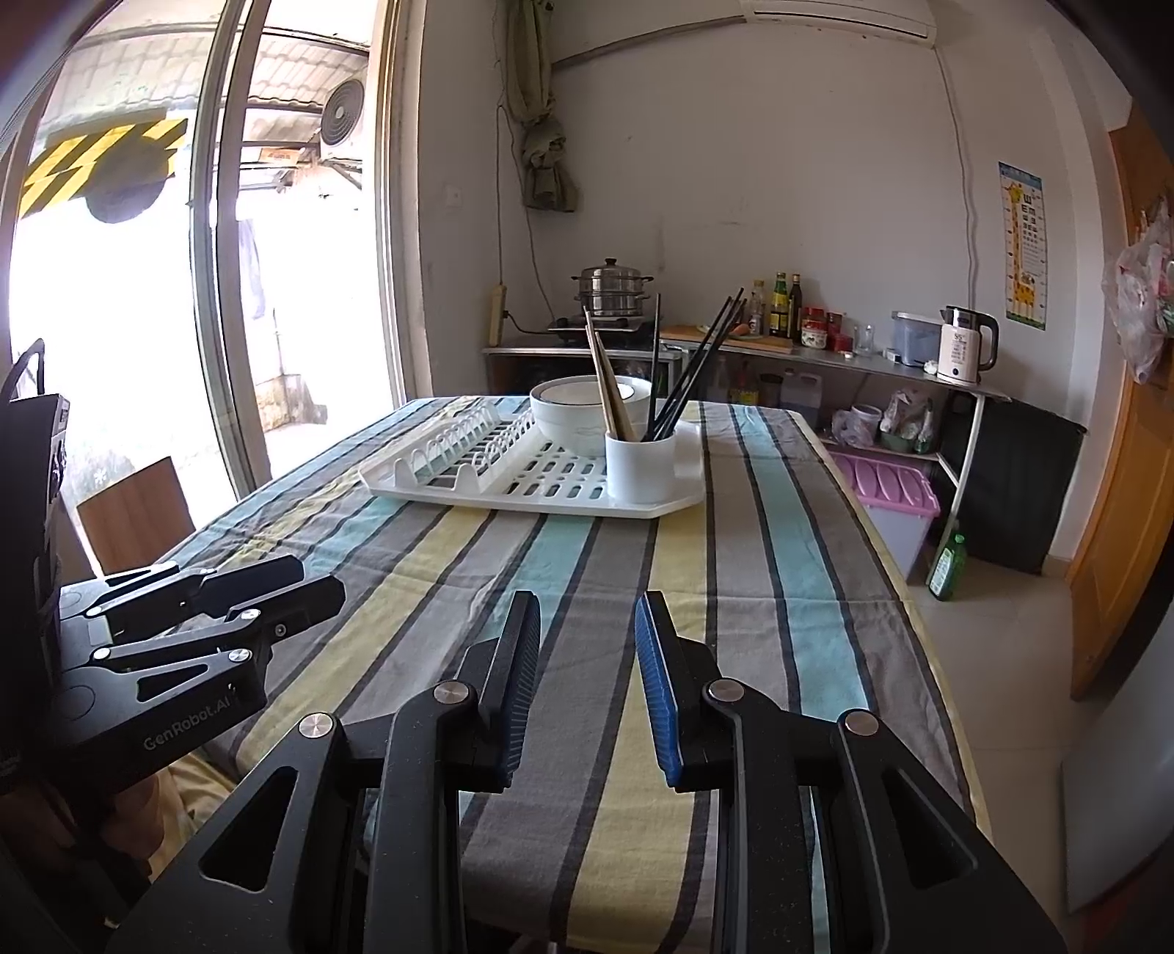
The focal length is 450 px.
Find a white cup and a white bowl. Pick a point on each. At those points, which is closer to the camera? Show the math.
White cup: pixel (642, 468), depth ≈ 40.6 cm
White bowl: pixel (569, 412), depth ≈ 49.0 cm
Comparison: 40.6 < 49.0
Closer: white cup
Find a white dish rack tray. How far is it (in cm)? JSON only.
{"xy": [475, 448], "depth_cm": 58.7}
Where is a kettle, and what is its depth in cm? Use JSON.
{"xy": [960, 362], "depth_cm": 95.4}
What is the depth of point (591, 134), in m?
1.491
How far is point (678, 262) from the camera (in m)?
1.624
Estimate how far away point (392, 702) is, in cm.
22.7
